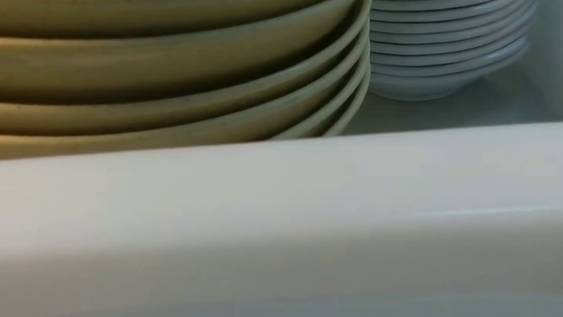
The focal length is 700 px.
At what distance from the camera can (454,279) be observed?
128 mm

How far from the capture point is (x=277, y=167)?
12.9 cm

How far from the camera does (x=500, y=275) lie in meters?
0.127

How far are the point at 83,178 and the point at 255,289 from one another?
0.038 metres

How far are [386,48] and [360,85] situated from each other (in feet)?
0.406

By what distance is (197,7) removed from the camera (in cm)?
18.8

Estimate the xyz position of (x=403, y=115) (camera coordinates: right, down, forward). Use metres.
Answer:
(0.069, -0.024, 0.410)

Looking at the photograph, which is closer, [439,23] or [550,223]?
[550,223]

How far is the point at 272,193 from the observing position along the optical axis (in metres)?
0.124

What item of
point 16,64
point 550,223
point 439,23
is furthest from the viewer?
point 439,23

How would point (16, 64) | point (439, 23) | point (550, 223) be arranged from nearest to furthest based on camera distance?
point (550, 223)
point (16, 64)
point (439, 23)

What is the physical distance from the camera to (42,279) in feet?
0.413

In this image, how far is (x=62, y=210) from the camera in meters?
0.124

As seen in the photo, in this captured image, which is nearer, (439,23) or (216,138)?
(216,138)

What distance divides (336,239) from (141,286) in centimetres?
3.8

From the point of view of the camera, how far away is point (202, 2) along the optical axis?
188mm

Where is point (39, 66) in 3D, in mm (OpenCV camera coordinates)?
(-62, -24, 183)

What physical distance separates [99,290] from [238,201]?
0.032 meters

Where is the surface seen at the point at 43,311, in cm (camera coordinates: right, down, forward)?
(-4.6, 2.9, 13.3)

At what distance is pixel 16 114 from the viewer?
0.618 feet

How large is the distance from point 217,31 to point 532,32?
0.290m

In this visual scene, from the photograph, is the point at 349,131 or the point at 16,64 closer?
the point at 16,64

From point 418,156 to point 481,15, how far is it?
0.870 feet
